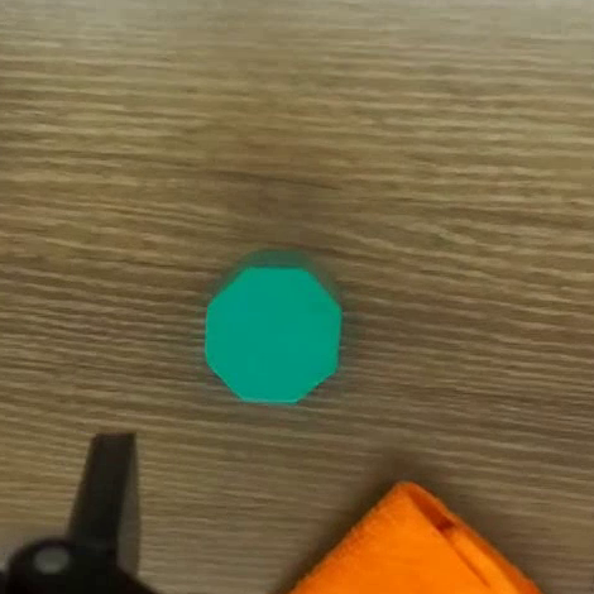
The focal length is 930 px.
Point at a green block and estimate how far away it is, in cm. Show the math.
Position in the image: (272, 336)
Edge pixels: (205, 327), (341, 327)
Size in the image = 341 - 205 = 136 px
Real size ≈ 4.0 cm
Distance from the camera = focal length × real size / size in the image = 930 × 4.0 / 136 = 27.4 cm
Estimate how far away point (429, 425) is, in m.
0.295
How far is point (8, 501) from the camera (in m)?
0.315
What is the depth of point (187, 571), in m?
0.316
